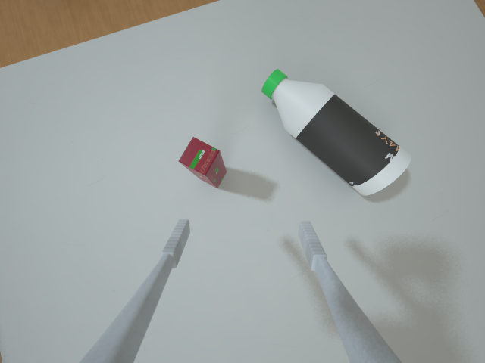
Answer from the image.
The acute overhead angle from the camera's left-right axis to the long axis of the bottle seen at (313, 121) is 42°.
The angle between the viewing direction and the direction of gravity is 8°.
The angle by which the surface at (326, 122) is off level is 25°.
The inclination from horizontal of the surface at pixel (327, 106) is 1°.
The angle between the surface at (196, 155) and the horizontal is 0°.
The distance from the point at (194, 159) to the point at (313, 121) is 0.125 metres.
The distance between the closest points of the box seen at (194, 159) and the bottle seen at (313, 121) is 0.082 metres.
